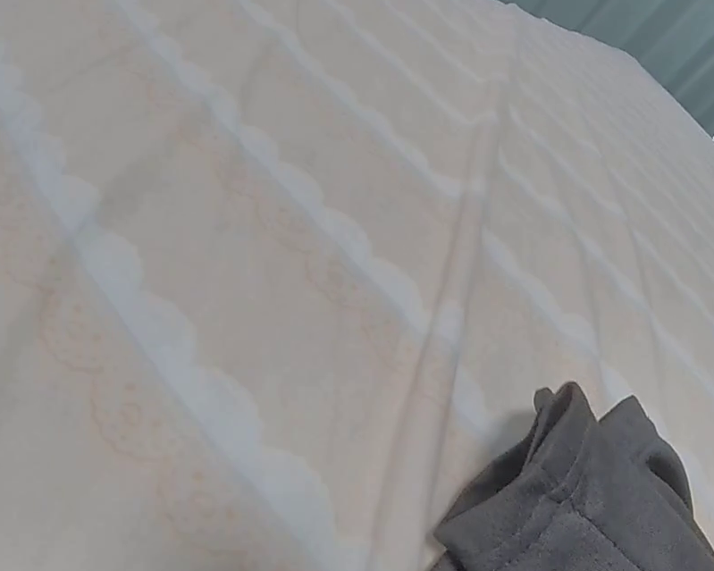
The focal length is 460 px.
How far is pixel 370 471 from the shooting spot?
124mm

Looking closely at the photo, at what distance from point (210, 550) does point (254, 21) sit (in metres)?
0.288

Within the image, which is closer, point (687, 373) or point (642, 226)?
point (687, 373)

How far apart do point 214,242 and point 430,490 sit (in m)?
0.105

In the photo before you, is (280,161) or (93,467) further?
(280,161)

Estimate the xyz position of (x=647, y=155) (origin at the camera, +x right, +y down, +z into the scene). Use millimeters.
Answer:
(313, -163, 458)

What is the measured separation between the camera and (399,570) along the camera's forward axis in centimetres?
10.6

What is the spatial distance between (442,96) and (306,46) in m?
0.094

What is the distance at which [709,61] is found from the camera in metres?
1.098

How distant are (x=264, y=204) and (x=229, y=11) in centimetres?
17.5

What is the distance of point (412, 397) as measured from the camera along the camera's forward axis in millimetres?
145

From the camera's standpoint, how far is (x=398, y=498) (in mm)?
120

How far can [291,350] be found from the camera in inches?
5.60

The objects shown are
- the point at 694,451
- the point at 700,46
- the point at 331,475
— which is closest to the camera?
the point at 331,475

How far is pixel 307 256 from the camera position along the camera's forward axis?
0.559ft

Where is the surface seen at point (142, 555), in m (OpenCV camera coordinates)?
(-0.051, 0.055, 0.091)

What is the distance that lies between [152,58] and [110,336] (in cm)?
15.5

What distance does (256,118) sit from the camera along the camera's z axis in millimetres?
216

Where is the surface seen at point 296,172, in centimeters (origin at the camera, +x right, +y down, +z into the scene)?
(-2.6, -4.6, 20.0)

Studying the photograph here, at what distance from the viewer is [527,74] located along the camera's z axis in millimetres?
438

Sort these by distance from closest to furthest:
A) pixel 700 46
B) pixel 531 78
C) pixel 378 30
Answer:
pixel 378 30 → pixel 531 78 → pixel 700 46

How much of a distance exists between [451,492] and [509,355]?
6.8 centimetres

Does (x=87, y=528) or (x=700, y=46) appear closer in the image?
(x=87, y=528)
